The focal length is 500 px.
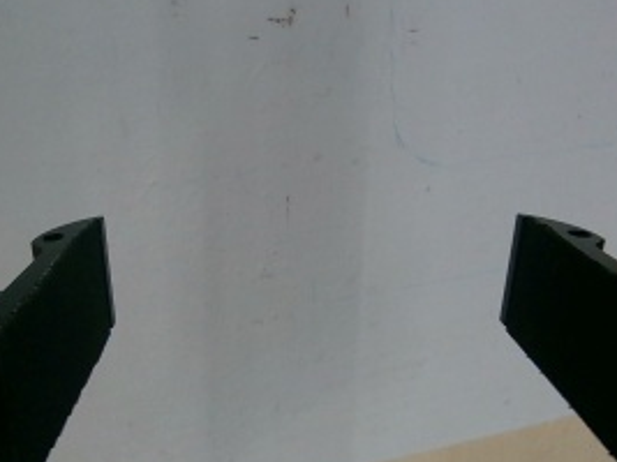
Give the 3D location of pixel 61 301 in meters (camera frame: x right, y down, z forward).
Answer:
(-0.040, 0.011, 0.077)

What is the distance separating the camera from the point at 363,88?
0.268m

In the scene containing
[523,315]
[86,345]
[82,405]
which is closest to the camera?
[86,345]

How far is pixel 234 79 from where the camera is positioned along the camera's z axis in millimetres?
243

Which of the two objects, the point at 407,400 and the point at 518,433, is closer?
the point at 407,400

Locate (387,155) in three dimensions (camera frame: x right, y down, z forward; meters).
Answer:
(0.043, -0.042, 0.283)

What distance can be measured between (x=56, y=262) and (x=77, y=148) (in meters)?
0.172

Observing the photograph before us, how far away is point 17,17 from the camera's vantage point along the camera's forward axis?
20.4 centimetres

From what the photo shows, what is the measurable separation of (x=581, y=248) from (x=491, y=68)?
0.228 meters

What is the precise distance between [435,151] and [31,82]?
21.4 cm

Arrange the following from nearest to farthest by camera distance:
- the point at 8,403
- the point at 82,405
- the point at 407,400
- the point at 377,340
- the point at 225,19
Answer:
the point at 8,403
the point at 225,19
the point at 82,405
the point at 377,340
the point at 407,400

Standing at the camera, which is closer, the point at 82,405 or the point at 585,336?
the point at 585,336

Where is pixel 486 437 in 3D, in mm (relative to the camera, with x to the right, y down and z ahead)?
(123, 144, 370)

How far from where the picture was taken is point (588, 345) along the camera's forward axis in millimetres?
89

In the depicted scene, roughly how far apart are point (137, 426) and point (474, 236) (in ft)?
0.745

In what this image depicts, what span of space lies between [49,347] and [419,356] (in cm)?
28.4

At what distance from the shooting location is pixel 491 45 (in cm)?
28.7

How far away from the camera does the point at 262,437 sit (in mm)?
305

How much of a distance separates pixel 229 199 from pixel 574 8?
226 millimetres

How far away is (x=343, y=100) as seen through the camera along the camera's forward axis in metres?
0.266

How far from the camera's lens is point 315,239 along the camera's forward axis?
0.282m

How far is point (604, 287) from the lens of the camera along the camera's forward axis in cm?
8.5

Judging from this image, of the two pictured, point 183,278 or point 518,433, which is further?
point 518,433
